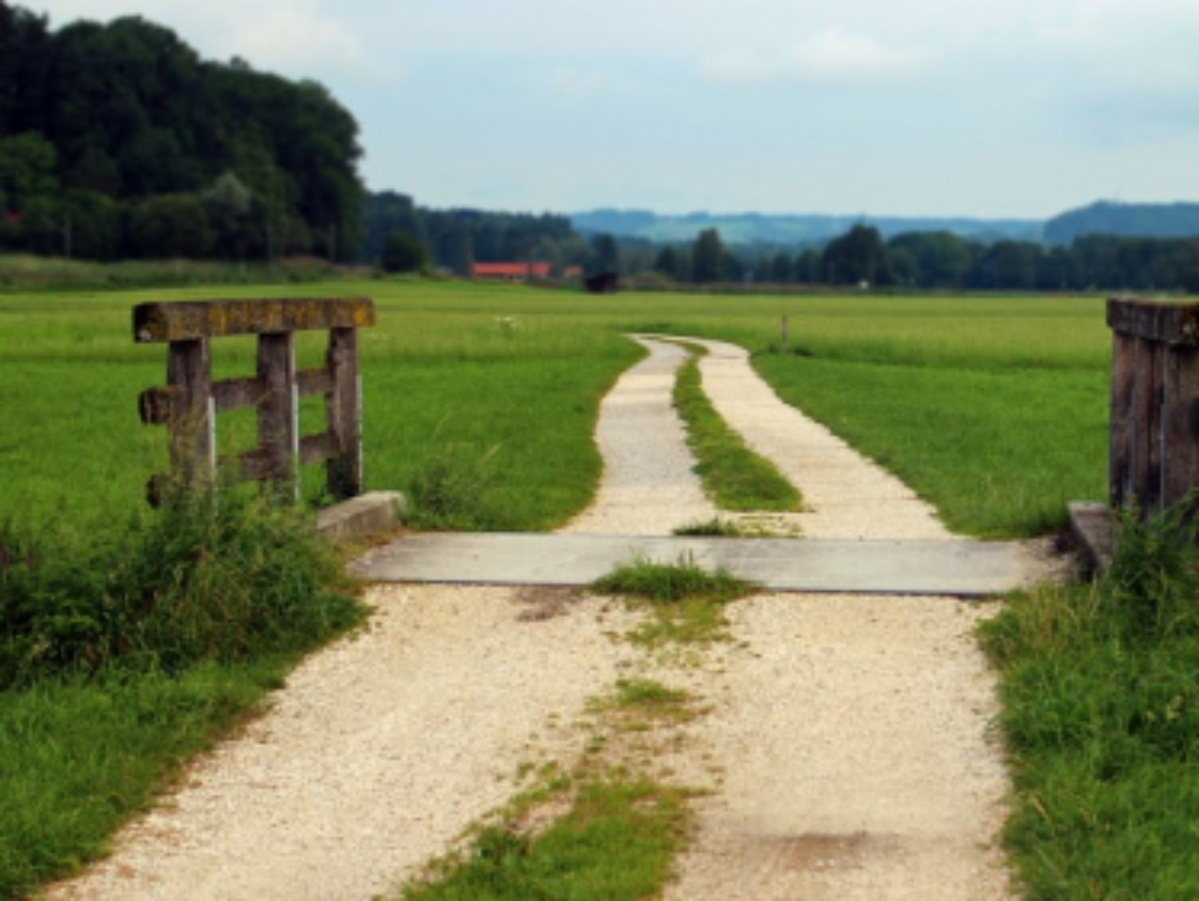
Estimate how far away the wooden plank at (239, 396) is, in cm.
896.9
